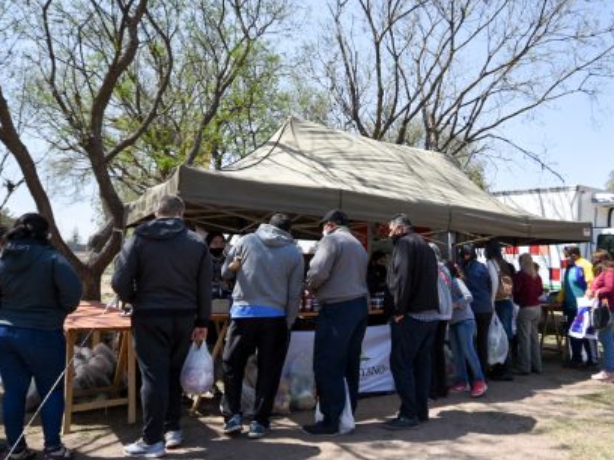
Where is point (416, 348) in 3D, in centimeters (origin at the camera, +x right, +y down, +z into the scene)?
(92, 100, 522)

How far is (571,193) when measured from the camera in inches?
506

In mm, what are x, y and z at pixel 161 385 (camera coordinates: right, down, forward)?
(-968, 1060, 4488)

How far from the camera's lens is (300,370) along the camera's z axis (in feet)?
19.4

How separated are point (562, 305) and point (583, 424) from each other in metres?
3.51

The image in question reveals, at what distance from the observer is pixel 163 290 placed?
14.6 ft

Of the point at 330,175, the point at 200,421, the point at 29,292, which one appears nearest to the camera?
the point at 29,292

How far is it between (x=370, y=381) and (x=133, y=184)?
40.5 ft

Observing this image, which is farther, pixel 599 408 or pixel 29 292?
pixel 599 408

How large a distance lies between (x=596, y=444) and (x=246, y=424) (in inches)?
112

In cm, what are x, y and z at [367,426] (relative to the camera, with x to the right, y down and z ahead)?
(52, 166, 532)

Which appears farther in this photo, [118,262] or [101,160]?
[101,160]

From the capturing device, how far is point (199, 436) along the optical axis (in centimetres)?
505

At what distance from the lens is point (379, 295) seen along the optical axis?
23.3 ft

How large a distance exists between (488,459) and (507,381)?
3.13 metres

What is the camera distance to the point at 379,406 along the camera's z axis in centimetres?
609

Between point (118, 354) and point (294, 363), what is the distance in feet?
5.44

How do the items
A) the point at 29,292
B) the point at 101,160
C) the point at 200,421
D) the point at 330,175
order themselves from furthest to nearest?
the point at 101,160, the point at 330,175, the point at 200,421, the point at 29,292

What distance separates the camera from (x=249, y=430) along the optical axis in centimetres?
516

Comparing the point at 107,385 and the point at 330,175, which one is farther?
the point at 330,175

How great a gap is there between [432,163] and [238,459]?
654 cm

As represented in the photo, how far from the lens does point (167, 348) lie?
453 cm

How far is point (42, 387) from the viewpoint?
14.3 feet
